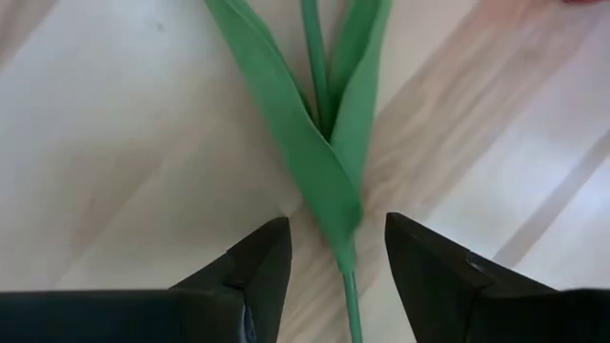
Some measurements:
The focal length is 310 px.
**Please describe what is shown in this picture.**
Two dark gripper fingers are positioned on either side of a green stem with long leaves, which lies on a pale surface with a wood-like striped pattern.

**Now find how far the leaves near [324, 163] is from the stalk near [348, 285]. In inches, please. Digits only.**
2.0

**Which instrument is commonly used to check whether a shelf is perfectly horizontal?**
A spirit level.

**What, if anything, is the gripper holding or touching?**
Nothing, as far as can be seen.

